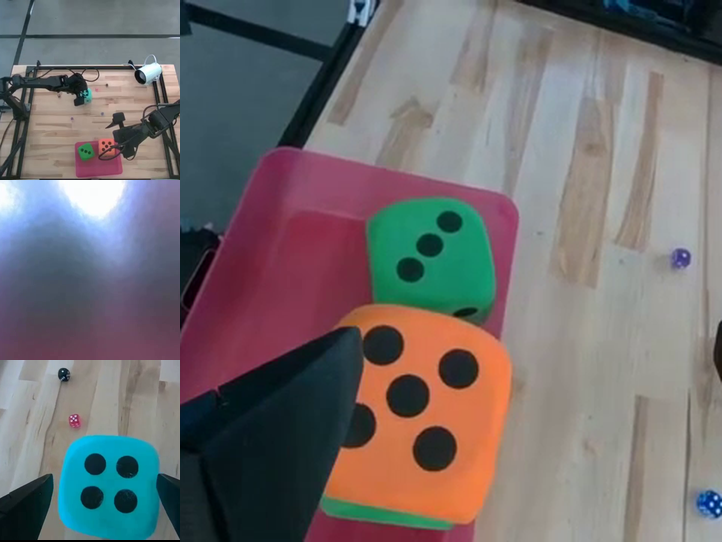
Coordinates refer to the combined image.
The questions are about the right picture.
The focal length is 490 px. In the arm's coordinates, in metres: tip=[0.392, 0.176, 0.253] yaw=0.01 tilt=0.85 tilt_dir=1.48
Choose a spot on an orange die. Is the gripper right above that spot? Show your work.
Orange die: at (415, 407)
Spot straight below the gripper: (499, 431)
Error right in the image ≈ -0.035 m
Error up in the image ≈ 0.007 m
Image right, in the arm's axes = (cos(yaw), sin(yaw)) = (cos(0.01), sin(0.01)) = (1.000, 0.010)
Image up, in the arm's axes = (-sin(yaw), cos(yaw)) = (-0.010, 1.000)
Move = error right × image right + error up × image up = -0.035 × (1.000, 0.010) + 0.007 × (-0.010, 1.000) = (-0.035, 0.007) m
Target = tip + move = (0.392, 0.176) + (-0.035, 0.007) = (0.357, 0.183) m
Length of the move = √((-0.035)² + 0.007²) = 0.036 m
Lined up (within 0.02 m)? 0.036 ≥ 0.02, so no
